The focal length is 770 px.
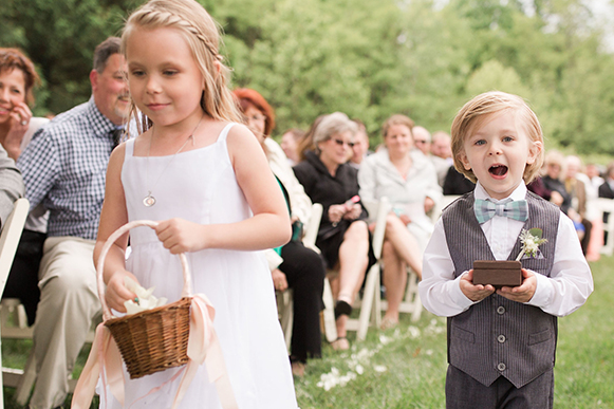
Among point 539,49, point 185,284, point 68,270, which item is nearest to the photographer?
point 185,284

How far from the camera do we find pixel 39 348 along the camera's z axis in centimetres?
439

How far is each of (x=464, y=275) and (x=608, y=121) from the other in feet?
148

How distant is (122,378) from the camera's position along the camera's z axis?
2299 millimetres

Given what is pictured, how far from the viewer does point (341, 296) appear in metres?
6.46

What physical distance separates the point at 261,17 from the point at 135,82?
3644 centimetres

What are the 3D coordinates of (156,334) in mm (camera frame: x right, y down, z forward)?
(-385, 336, 2024)

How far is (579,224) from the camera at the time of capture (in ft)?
45.1

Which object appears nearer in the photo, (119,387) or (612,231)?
(119,387)

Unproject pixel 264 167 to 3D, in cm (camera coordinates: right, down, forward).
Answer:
(-13, -12, 242)

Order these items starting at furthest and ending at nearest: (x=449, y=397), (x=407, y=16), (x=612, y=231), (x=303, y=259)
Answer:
(x=407, y=16), (x=612, y=231), (x=303, y=259), (x=449, y=397)

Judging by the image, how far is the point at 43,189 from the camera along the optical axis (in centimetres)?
469

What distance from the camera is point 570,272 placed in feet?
8.31

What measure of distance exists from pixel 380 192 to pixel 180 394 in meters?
6.19

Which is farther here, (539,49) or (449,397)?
(539,49)

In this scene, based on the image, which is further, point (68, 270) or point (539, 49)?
point (539, 49)

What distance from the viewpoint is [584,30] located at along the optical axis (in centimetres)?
4640

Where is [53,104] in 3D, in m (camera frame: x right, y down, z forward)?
(-6.05, -2.41, 18.96)

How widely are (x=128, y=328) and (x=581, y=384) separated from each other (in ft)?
11.9

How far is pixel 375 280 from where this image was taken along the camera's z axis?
6.86 metres

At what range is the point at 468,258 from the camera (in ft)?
8.60

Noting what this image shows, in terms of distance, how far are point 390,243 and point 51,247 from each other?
144 inches

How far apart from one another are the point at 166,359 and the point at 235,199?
0.58m
